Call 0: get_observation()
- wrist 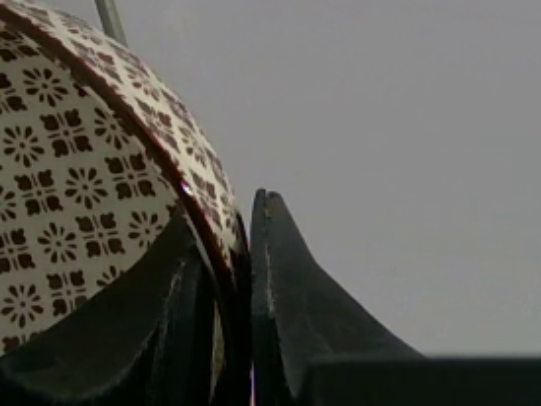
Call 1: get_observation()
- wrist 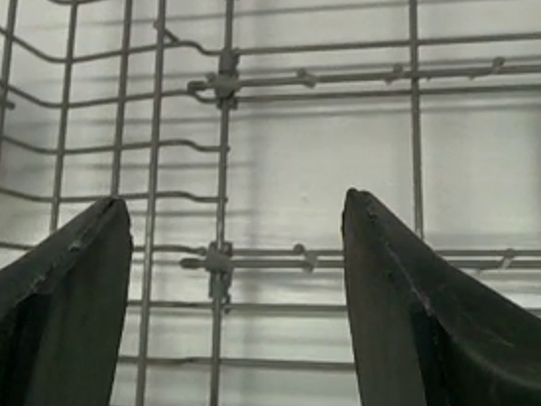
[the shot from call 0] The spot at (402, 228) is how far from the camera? Around 37.8 centimeters.
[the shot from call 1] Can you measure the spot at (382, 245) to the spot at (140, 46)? It comes to 38.4 centimeters.
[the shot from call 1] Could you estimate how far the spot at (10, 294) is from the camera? 9.7 centimeters.
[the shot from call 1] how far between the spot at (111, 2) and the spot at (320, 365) 26.4 centimeters or so.
